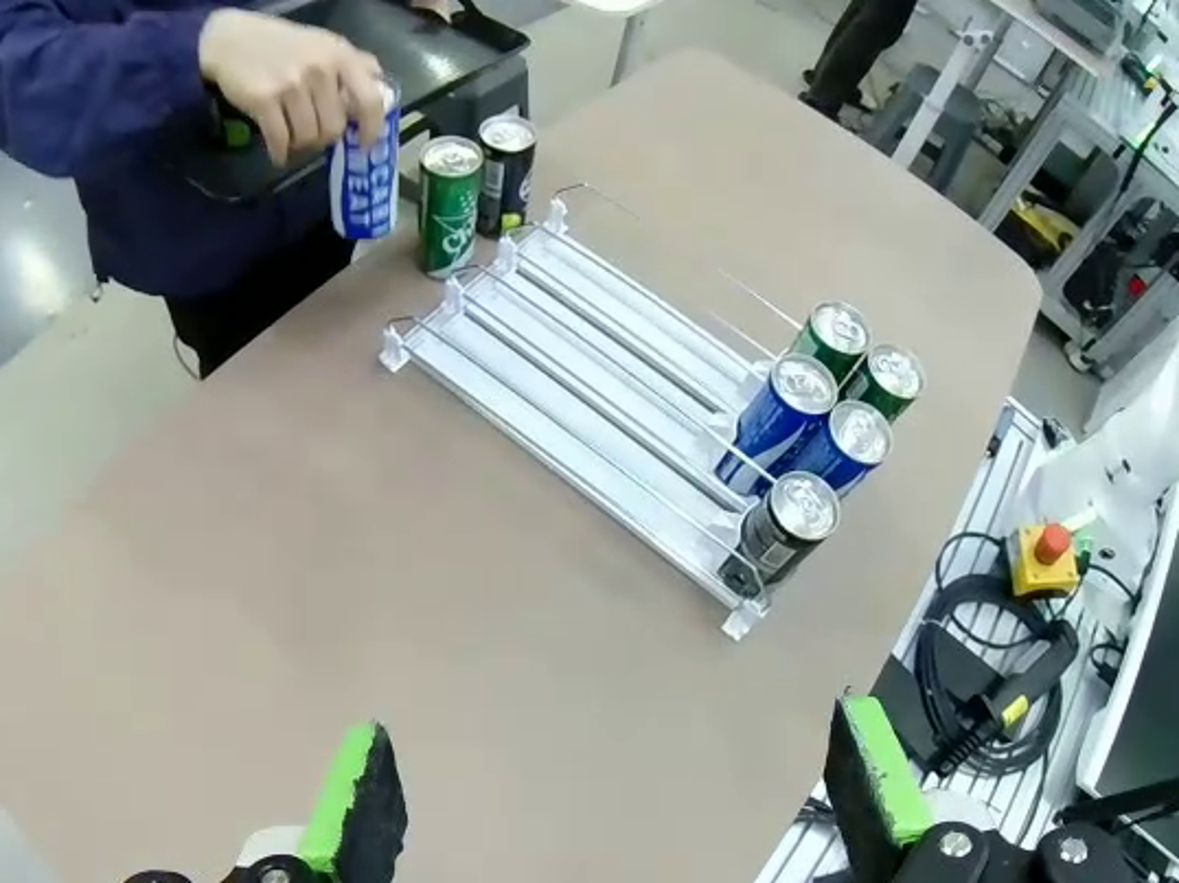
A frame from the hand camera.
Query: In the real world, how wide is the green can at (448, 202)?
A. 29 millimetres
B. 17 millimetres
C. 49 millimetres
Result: C.
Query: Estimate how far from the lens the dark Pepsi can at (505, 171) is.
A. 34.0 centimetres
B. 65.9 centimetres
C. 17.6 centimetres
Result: B.
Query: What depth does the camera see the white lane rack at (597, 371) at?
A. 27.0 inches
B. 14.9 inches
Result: A.
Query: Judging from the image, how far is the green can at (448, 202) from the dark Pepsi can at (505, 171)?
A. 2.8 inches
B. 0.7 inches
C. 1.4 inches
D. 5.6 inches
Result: A.
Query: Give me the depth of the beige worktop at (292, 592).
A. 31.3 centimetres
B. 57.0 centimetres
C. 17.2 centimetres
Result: B.
